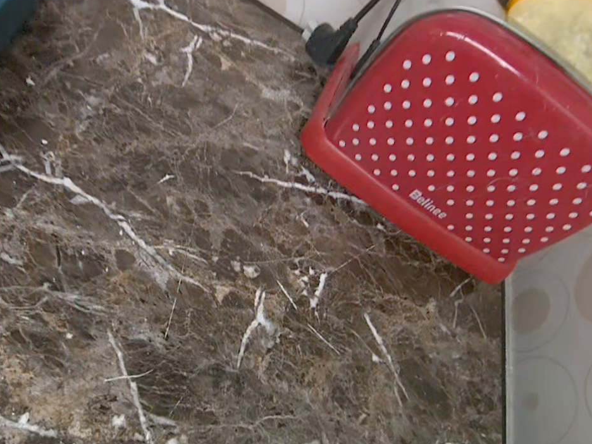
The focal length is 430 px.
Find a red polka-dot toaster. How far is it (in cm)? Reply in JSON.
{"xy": [467, 138], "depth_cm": 36.2}
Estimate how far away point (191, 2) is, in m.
0.472
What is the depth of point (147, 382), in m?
0.323
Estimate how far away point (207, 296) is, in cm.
36.5
